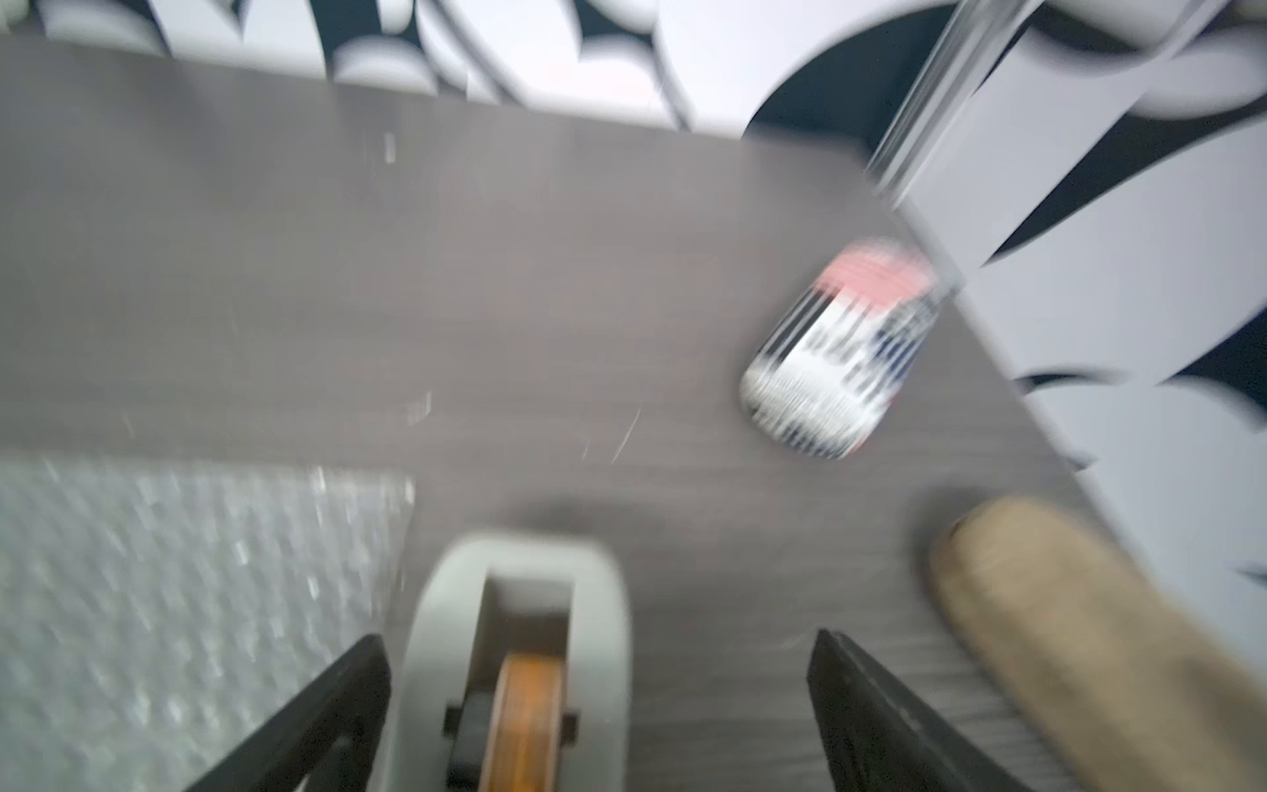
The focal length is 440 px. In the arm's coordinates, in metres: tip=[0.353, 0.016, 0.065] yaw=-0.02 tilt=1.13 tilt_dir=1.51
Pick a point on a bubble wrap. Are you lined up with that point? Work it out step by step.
Bubble wrap: at (171, 583)
Going straight down, the gripper lands at: (611, 660)
Offset right in the image ≈ -0.133 m
Offset up in the image ≈ 0.022 m
Image right, in the arm's axes = (cos(yaw), sin(yaw)) = (cos(-0.02), sin(-0.02)) = (1.000, -0.020)
Image up, in the arm's axes = (-sin(yaw), cos(yaw)) = (0.020, 1.000)
Move = offset right × image right + offset up × image up = -0.133 × (1.000, -0.020) + 0.022 × (0.020, 1.000) = (-0.133, 0.025) m
New position = tip + move = (0.353, 0.016) + (-0.133, 0.025) = (0.220, 0.041) m
Distance to move = √((-0.133)² + 0.025²) = 0.135 m
Lined up (within 0.02 m)? 0.135 ≥ 0.02, so no
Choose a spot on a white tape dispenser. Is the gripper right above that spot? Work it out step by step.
White tape dispenser: at (439, 618)
Going straight down, the gripper lands at: (611, 660)
Offset right in the image ≈ -0.039 m
Offset up in the image ≈ 0.006 m
Image right, in the arm's axes = (cos(yaw), sin(yaw)) = (cos(-0.02), sin(-0.02)) = (1.000, -0.020)
Image up, in the arm's axes = (-sin(yaw), cos(yaw)) = (0.020, 1.000)
Move = offset right × image right + offset up × image up = -0.039 × (1.000, -0.020) + 0.006 × (0.020, 1.000) = (-0.039, 0.007) m
New position = tip + move = (0.353, 0.016) + (-0.039, 0.007) = (0.314, 0.023) m
Distance to move = √((-0.039)² + 0.007²) = 0.040 m
Lined up (within 0.02 m)? 0.040 ≥ 0.02, so no
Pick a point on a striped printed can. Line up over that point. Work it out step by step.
Striped printed can: at (837, 357)
Going straight down, the gripper lands at: (611, 660)
Offset right in the image ≈ 0.095 m
Offset up in the image ≈ 0.110 m
Image right, in the arm's axes = (cos(yaw), sin(yaw)) = (cos(-0.02), sin(-0.02)) = (1.000, -0.020)
Image up, in the arm's axes = (-sin(yaw), cos(yaw)) = (0.020, 1.000)
Move = offset right × image right + offset up × image up = 0.095 × (1.000, -0.020) + 0.110 × (0.020, 1.000) = (0.097, 0.108) m
New position = tip + move = (0.353, 0.016) + (0.097, 0.108) = (0.450, 0.124) m
Distance to move = √(0.097² + 0.108²) = 0.145 m
Lined up before moving (within 0.02 m)? 0.145 ≥ 0.02, so no
